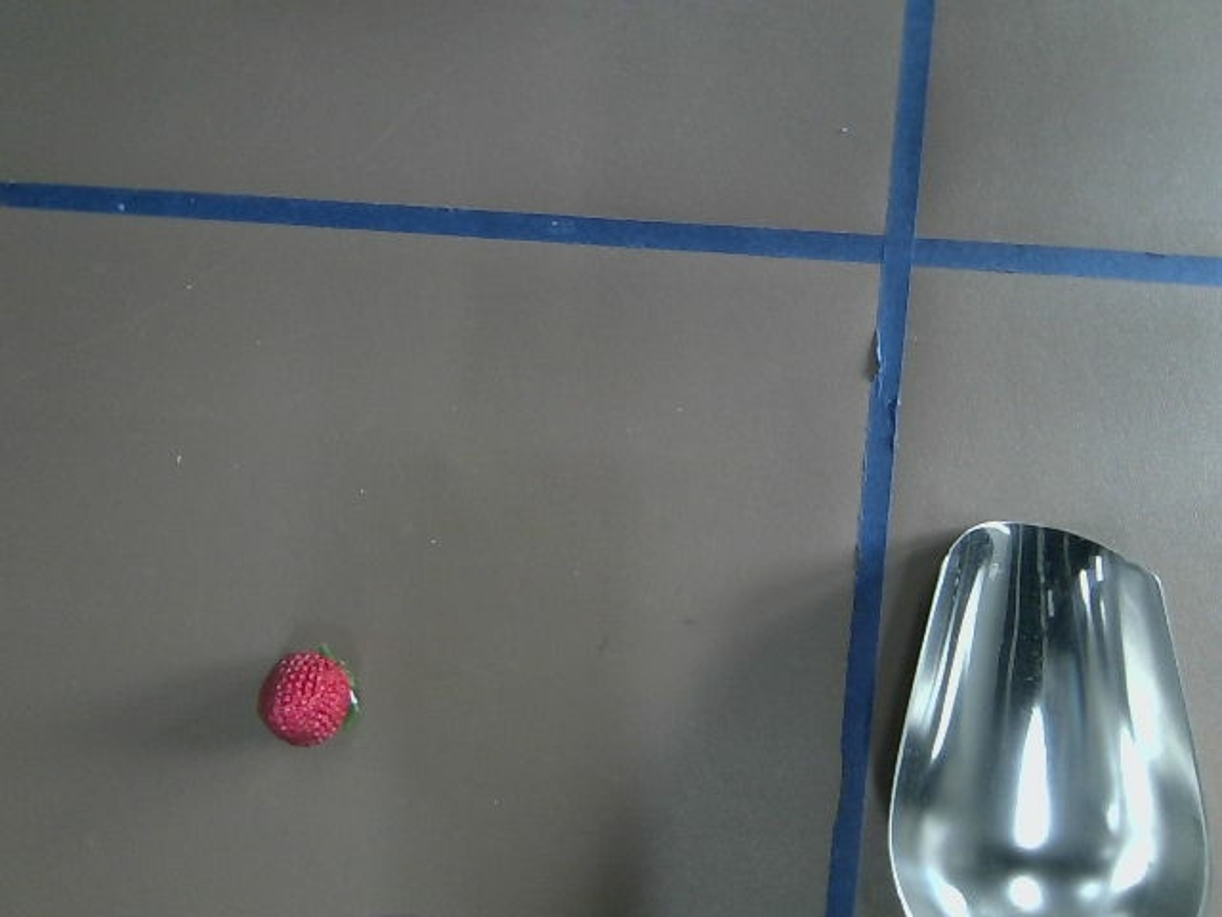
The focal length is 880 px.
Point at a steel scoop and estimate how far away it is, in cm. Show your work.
Pixel: (1045, 793)
Edge pixels: (905, 720), (1186, 720)
Size in the image = 1186 - 905 = 281 px
Real size: about 9.0 cm
Depth = focal length * real size / size in the image = 880 * 9.0 / 281 = 28.2 cm
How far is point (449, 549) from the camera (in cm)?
32.1
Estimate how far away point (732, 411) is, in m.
0.314
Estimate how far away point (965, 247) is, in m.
0.307
